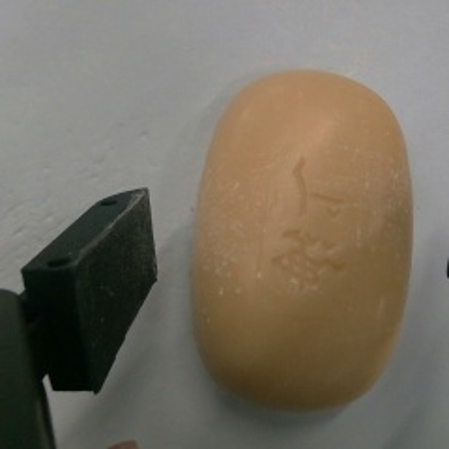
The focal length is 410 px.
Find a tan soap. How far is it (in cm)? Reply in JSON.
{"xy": [302, 238], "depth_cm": 8.4}
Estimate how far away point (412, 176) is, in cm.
13.3
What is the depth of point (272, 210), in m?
0.09
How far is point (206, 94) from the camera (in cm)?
12.9
